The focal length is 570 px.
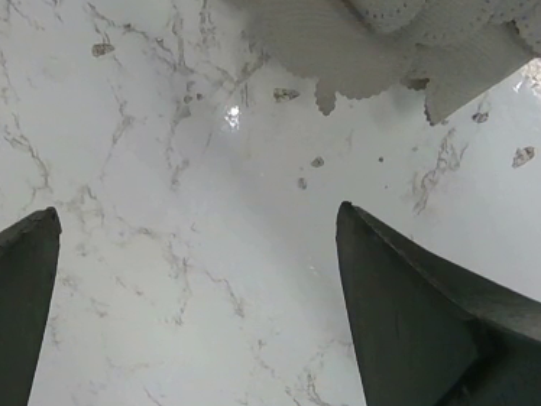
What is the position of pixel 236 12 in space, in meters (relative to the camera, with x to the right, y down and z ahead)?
(-0.015, -0.082, 0.238)

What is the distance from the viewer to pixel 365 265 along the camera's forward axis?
4.99 inches

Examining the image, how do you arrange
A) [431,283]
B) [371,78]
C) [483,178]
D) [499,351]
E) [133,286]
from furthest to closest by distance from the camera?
[133,286]
[483,178]
[371,78]
[431,283]
[499,351]

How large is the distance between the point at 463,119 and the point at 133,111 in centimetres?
14.4

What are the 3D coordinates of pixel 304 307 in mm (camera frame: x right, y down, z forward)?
(15, 49, 278)

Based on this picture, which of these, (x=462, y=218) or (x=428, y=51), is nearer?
(x=428, y=51)

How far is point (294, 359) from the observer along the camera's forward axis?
0.941ft

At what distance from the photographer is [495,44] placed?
8.86 inches

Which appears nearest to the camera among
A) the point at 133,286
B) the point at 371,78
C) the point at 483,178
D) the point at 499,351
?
the point at 499,351

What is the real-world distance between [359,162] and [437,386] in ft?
0.565

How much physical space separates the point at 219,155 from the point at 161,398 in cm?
13.3

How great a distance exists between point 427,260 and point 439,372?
24 millimetres

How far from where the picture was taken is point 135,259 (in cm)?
27.5

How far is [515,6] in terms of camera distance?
0.220 metres

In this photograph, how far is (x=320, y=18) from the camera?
228 mm

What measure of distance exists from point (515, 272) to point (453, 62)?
10.1 cm

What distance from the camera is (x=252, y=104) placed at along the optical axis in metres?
0.250

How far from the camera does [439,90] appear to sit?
0.230m

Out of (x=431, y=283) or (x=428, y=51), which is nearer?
(x=431, y=283)

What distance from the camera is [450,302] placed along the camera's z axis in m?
0.089

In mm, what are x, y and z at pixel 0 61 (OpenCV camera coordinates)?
(-127, -66, 248)

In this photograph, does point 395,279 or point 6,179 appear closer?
point 395,279

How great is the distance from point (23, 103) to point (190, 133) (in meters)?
0.081
